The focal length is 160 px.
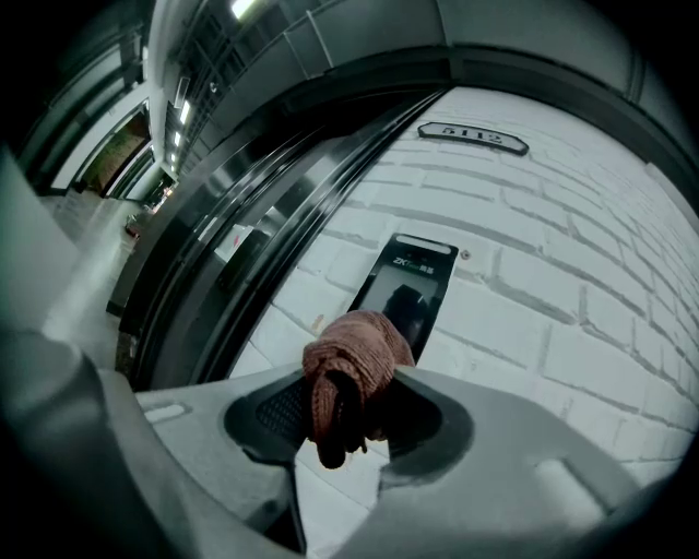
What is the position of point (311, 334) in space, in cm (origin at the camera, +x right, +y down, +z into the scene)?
(-4.4, 6.3, 17.7)

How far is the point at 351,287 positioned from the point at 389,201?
14.8 centimetres

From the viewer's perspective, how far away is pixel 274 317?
0.664 ft

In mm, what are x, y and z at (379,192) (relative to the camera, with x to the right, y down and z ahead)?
(47, -141, 251)

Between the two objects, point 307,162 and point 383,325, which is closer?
point 383,325

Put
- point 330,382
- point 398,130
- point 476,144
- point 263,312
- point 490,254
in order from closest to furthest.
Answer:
point 330,382
point 490,254
point 263,312
point 476,144
point 398,130

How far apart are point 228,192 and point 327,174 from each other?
1.076 m

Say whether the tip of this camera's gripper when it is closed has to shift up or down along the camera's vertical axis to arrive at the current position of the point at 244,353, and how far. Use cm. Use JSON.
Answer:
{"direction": "down", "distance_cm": 4.9}

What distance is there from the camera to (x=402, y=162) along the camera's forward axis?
276 millimetres

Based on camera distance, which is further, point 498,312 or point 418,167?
point 418,167

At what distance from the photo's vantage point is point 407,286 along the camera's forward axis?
142 millimetres

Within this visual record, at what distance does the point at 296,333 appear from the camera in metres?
0.183

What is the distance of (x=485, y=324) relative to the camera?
127mm

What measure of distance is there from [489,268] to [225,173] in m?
2.299

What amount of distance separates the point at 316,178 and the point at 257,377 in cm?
28.8

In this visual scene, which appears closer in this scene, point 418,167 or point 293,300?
point 293,300

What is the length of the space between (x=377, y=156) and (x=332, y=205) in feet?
0.549

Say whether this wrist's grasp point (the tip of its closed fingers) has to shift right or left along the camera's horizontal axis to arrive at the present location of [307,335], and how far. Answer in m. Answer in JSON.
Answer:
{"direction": "left", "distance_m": 0.043}

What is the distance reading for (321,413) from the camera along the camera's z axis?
0.228ft

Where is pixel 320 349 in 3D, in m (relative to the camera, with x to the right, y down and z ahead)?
(-0.015, 0.035, 0.077)

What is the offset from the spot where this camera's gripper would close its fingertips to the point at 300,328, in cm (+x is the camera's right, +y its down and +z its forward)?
(-5.2, 0.5, 7.8)

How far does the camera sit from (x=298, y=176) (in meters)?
0.821

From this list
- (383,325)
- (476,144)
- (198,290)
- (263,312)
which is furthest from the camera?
(198,290)

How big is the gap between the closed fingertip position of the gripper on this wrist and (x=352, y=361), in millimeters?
38

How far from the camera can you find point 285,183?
829 mm

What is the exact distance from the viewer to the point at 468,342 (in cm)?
12.6

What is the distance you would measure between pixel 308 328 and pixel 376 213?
0.597ft
